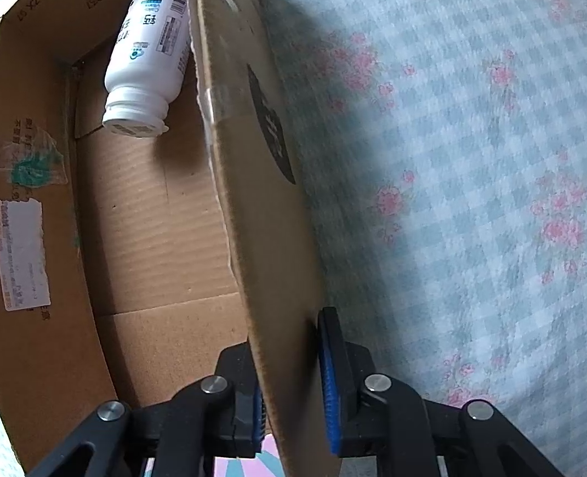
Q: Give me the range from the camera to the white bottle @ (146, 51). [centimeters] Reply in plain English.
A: The depth of the white bottle @ (146, 51) is 32.9 cm.
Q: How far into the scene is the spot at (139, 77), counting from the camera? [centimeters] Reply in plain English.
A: In camera coordinates, the spot at (139, 77) has a depth of 33.2 cm.
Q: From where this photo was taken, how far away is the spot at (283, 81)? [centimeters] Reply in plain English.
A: In this image, the depth of the spot at (283, 81) is roughly 37.5 cm.
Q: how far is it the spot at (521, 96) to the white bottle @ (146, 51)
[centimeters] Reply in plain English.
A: The 3D distance between the spot at (521, 96) and the white bottle @ (146, 51) comes to 44.0 cm.
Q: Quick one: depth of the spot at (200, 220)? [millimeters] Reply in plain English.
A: The camera is separated from the spot at (200, 220) by 396 mm.
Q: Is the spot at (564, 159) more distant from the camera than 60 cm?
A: No
